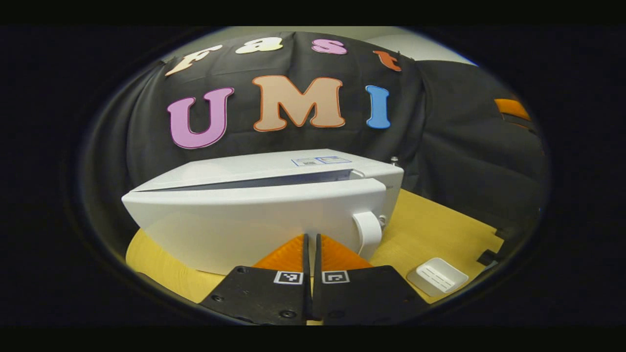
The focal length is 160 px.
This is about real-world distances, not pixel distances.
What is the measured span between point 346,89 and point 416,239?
660mm

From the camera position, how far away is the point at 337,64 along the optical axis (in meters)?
0.502

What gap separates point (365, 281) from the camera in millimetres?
62

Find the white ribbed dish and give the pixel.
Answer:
(436, 276)

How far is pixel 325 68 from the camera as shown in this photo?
1.660ft

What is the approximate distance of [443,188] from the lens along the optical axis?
736 millimetres

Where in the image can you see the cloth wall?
(464, 161)

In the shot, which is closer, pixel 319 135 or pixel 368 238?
pixel 368 238

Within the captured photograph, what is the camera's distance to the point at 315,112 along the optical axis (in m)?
0.568

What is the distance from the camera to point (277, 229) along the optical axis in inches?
5.33

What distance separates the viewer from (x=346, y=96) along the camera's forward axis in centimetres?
55.8

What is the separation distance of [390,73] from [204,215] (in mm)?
863

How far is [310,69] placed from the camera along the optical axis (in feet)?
1.625

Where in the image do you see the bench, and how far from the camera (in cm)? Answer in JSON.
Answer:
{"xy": [439, 230], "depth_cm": 31.1}

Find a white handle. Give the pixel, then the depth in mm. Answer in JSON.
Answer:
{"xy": [367, 230], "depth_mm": 140}

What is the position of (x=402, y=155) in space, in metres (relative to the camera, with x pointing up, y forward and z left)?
(0.129, 0.651, -0.423)

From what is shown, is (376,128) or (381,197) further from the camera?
(376,128)

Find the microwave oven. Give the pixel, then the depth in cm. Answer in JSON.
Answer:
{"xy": [254, 220], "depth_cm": 12.7}

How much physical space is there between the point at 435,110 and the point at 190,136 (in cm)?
116.2

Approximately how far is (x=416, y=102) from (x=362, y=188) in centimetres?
76.2

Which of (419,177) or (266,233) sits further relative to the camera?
(419,177)

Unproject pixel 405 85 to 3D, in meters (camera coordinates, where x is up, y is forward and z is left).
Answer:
(0.519, 0.527, -0.445)
